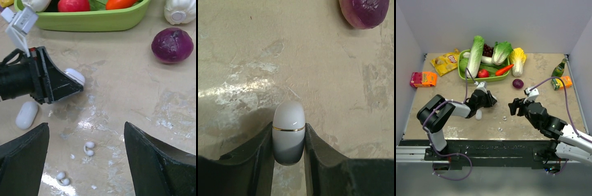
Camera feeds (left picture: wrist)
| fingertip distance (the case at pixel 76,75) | 23 centimetres. |
